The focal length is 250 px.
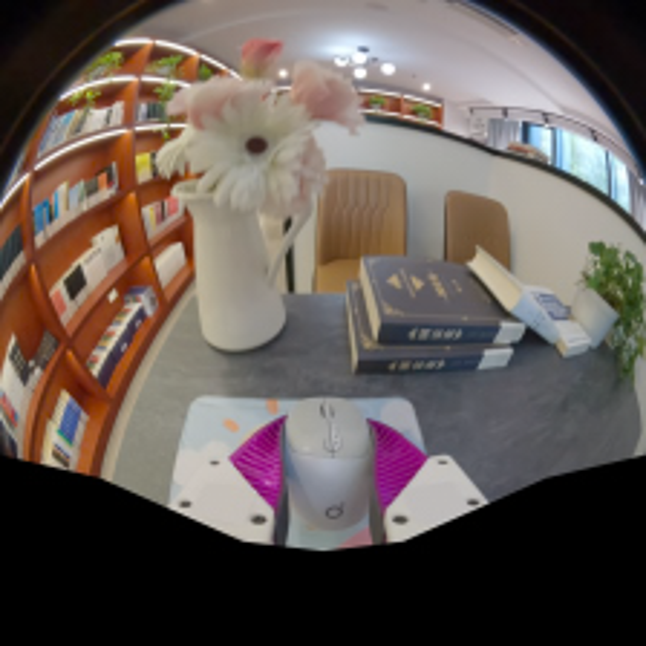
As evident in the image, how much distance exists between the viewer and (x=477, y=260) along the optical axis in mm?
370

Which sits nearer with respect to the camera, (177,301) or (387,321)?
(387,321)

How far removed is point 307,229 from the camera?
1270 mm

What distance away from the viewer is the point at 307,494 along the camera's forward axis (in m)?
0.111

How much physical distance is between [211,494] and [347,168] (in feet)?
3.897

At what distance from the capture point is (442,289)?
0.329m

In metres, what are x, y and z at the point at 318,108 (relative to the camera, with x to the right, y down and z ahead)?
(-0.005, -0.199, 0.169)

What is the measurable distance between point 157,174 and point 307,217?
183.6 cm

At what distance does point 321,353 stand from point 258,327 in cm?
8.9

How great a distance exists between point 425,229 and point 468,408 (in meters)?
1.210

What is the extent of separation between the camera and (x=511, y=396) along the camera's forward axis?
26.2cm

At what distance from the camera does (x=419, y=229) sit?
1.234m

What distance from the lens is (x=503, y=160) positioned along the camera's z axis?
0.842 metres

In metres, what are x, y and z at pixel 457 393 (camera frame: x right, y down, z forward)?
(0.166, 0.089, 0.274)

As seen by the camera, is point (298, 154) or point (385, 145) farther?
point (385, 145)

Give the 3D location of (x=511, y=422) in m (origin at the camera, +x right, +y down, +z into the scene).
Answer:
(0.238, 0.127, 0.231)

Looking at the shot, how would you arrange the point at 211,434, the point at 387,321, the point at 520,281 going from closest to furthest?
the point at 211,434 < the point at 387,321 < the point at 520,281

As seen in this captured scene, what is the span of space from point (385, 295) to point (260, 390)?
191 millimetres

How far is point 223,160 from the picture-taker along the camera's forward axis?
0.510 feet

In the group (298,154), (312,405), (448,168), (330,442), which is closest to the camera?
(330,442)

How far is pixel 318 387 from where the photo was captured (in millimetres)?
285

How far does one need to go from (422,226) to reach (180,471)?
1.405 meters

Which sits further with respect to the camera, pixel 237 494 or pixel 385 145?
pixel 385 145
